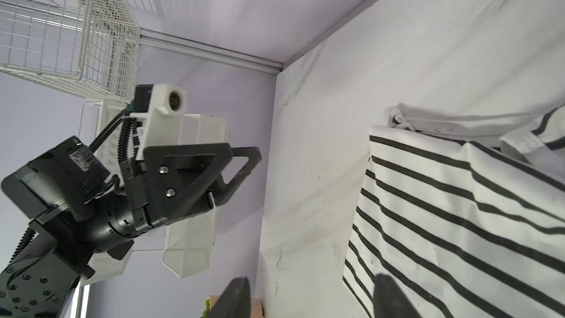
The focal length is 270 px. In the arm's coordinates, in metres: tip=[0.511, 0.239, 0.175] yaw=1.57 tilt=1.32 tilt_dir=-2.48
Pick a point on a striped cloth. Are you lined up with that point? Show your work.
Striped cloth: at (548, 279)
Spot straight below the gripper: (535, 277)
Offset right in the image ≈ 0.006 m
Offset up in the image ≈ -0.001 m
Image right, in the arm's axes = (cos(yaw), sin(yaw)) = (cos(1.57), sin(1.57)) = (0.001, 1.000)
Image up, in the arm's axes = (-sin(yaw), cos(yaw)) = (-1.000, 0.001)
Move = offset right * image right + offset up * image up = 0.006 * (0.001, 1.000) + (-0.001) * (-1.000, 0.001) = (0.001, 0.006) m
Target = tip + move = (0.511, 0.239) + (0.001, 0.006) = (0.512, 0.245) m
Distance to move = sqrt(0.001^2 + 0.006^2) = 0.006 m
Lined up (within 0.02 m)? 0.006 < 0.02, so yes
